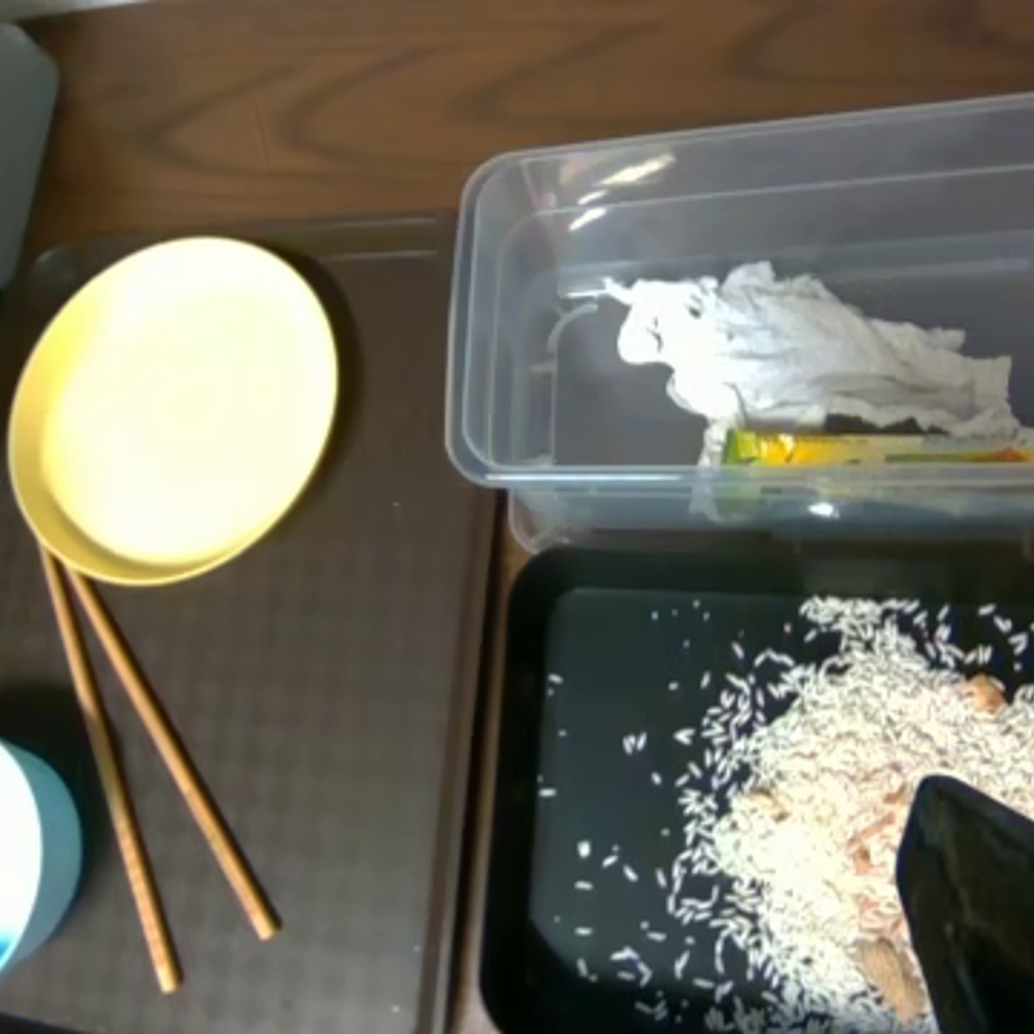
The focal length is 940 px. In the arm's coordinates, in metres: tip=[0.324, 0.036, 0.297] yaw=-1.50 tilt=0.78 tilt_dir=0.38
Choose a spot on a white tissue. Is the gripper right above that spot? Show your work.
White tissue: at (785, 360)
Where the gripper would land: (648, 820)
Error right in the picture ≈ 0.068 m
Error up in the picture ≈ 0.180 m
Picture right, in the arm's axes = (cos(yaw), sin(yaw)) = (cos(-1.50), sin(-1.50)) = (0.071, -0.997)
Picture up, in the arm's axes = (-sin(yaw), cos(yaw)) = (0.997, 0.071)
Move = error right · picture right + error up · picture up = 0.068 · (0.071, -0.997) + 0.180 · (0.997, 0.071) = (0.184, -0.055) m
Target = tip + move = (0.324, 0.036) + (0.184, -0.055) = (0.508, -0.019) m
Length of the move = √(0.184² + (-0.055)²) = 0.192 m
Lined up (within 0.02 m)? 0.192 ≥ 0.02, so no
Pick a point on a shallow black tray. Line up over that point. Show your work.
Shallow black tray: at (613, 630)
Where the gripper would land: (648, 820)
Error right in the picture ≈ -0.011 m
Error up in the picture ≈ 0.077 m
Picture right, in the arm's axes = (cos(yaw), sin(yaw)) = (cos(-1.50), sin(-1.50)) = (0.071, -0.997)
Picture up, in the arm's axes = (-sin(yaw), cos(yaw)) = (0.997, 0.071)
Move = error right · picture right + error up · picture up = -0.011 · (0.071, -0.997) + 0.077 · (0.997, 0.071) = (0.076, 0.016) m
Target = tip + move = (0.324, 0.036) + (0.076, 0.016) = (0.400, 0.052) m
Length of the move = √(0.076² + 0.016²) = 0.078 m
Lined up before the move (within 0.02 m)? 0.078 ≥ 0.02, so no
